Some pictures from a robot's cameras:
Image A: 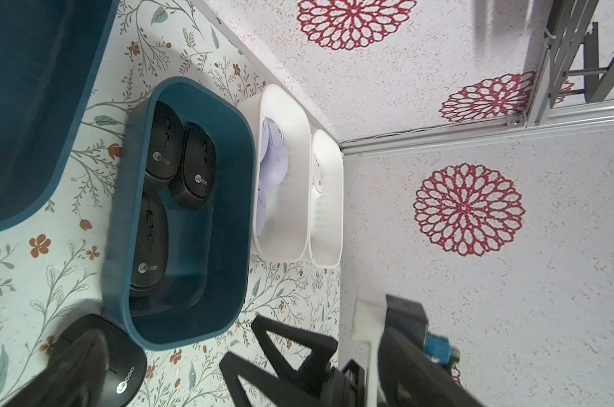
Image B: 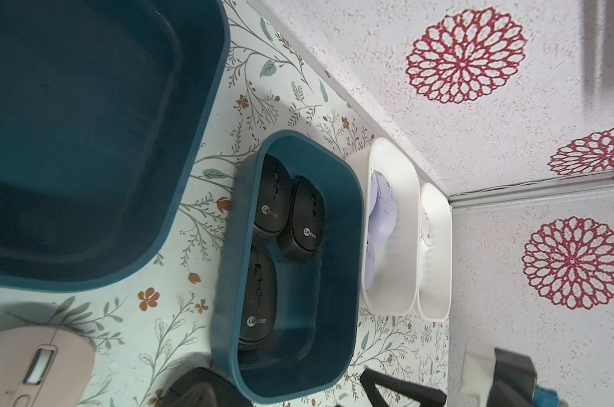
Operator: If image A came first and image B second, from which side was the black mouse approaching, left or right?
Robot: Left
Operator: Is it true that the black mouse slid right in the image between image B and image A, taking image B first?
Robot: No
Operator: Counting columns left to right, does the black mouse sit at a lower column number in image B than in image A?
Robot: No
